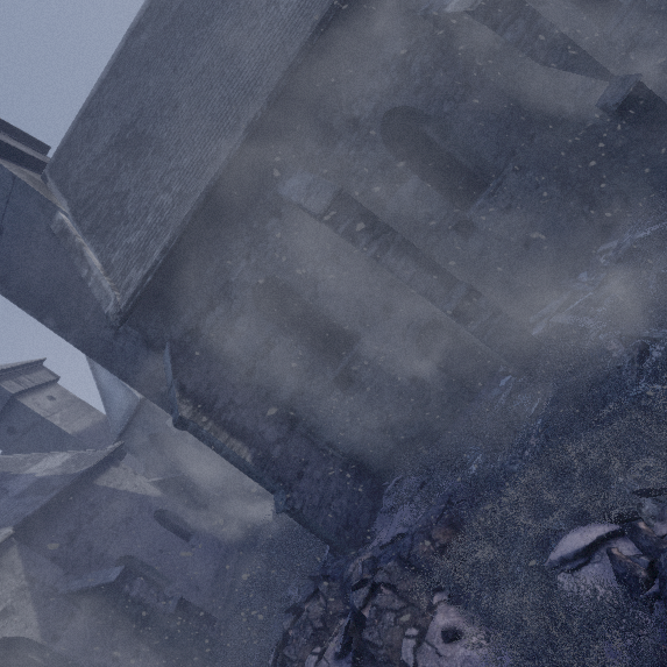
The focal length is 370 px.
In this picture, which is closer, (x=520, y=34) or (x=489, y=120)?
(x=520, y=34)

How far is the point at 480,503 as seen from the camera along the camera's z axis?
5567 mm

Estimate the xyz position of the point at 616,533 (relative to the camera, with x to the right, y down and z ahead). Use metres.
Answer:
(2.97, 2.12, 3.96)

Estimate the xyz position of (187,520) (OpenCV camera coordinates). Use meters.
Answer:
(-6.45, 8.31, 15.92)

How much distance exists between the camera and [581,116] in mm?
7132

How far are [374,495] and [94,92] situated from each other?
45.6 ft

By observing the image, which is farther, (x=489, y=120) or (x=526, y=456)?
(x=489, y=120)

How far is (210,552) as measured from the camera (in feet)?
50.0

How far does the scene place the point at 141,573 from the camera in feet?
41.5

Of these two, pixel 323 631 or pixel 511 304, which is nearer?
pixel 323 631

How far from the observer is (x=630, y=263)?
6682 mm

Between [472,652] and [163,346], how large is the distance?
7.45m

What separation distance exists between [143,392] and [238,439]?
15.7 ft

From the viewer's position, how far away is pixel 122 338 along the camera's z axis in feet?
34.3

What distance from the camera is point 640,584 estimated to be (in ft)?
11.1

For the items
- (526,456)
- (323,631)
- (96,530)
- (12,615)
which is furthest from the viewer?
(96,530)

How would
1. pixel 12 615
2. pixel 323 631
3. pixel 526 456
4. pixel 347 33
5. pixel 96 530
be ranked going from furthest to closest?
pixel 96 530
pixel 12 615
pixel 347 33
pixel 323 631
pixel 526 456

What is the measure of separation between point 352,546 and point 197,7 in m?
13.4

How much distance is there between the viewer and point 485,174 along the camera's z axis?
8.36m

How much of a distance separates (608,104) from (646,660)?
771 centimetres

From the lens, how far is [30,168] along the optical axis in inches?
459

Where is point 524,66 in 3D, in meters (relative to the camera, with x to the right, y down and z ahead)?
(3.39, -4.74, 6.97)

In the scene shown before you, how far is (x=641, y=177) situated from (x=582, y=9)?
3.76 metres
